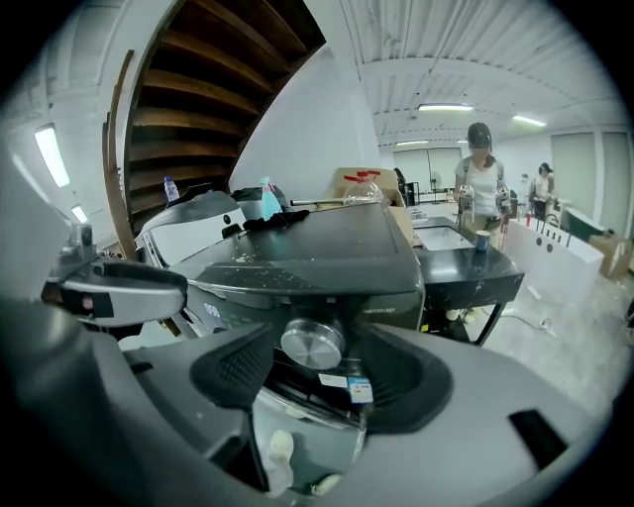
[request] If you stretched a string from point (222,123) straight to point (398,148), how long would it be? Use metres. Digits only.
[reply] 5.848
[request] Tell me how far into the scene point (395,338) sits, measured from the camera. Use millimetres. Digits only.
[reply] 64
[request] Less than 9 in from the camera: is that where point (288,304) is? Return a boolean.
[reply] True
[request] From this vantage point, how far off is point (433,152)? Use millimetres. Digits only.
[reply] 4194
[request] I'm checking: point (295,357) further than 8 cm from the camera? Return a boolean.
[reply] True
